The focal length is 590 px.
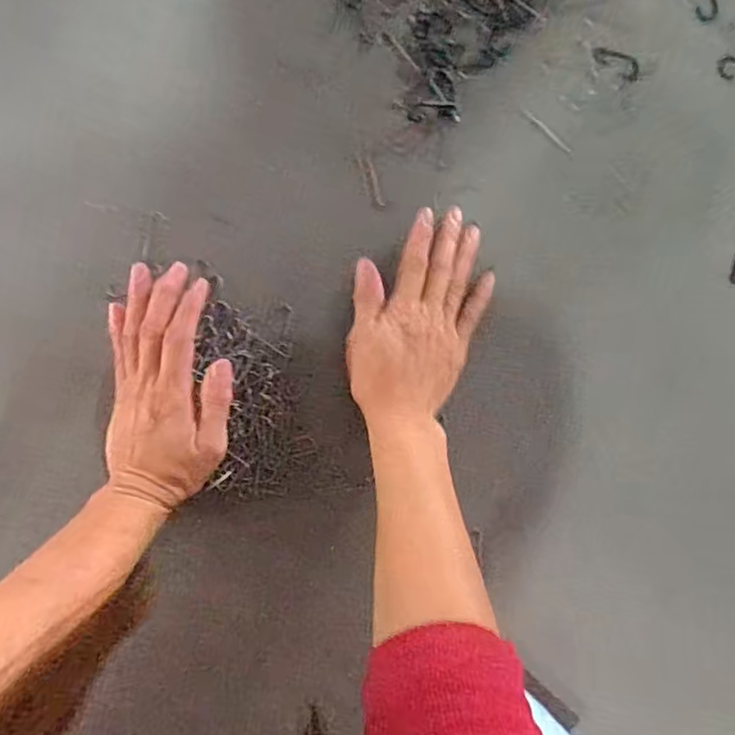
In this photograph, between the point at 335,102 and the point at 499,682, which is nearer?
the point at 499,682

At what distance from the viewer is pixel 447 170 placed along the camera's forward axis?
43.3 centimetres

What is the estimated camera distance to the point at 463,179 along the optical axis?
43.4 cm

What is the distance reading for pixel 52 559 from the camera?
0.313 m

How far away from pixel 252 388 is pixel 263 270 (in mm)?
84

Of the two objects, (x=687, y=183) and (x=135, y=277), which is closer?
(x=135, y=277)

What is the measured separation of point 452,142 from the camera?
0.432 m

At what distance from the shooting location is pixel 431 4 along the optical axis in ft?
1.410

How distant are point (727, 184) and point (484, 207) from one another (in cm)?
18.8

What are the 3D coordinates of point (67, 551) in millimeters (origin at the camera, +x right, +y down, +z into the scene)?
(-162, 100, 319)

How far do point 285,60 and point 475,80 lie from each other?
14.0 centimetres

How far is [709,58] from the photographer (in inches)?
17.97

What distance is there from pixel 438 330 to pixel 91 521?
24.8 cm

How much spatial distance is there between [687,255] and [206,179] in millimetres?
366

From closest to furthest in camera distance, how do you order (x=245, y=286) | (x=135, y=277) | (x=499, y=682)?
(x=499, y=682) → (x=135, y=277) → (x=245, y=286)

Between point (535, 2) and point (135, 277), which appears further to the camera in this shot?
point (535, 2)

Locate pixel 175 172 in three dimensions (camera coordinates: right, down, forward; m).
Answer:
(-0.135, -0.137, 0.414)

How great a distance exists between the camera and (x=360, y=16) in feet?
1.391

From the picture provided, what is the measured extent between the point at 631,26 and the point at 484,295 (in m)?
0.241

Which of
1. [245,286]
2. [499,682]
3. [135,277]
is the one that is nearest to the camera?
[499,682]

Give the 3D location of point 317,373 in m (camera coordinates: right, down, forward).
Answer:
(-0.036, 0.004, 0.421)

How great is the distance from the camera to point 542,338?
46.2 centimetres

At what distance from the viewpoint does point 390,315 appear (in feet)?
1.298
